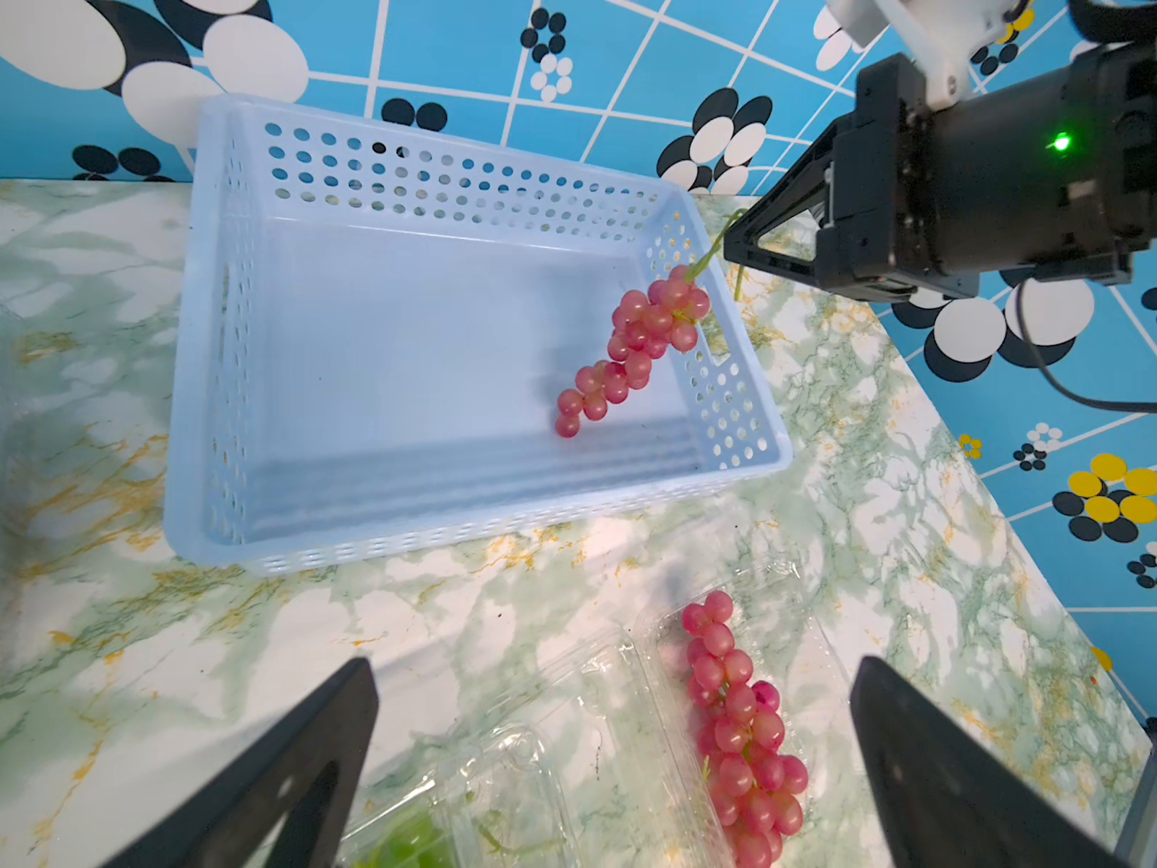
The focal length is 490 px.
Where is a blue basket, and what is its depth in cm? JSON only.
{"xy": [410, 269], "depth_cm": 37.6}
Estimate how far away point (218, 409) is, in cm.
22.4
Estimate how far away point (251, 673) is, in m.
0.239
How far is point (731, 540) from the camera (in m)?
0.393
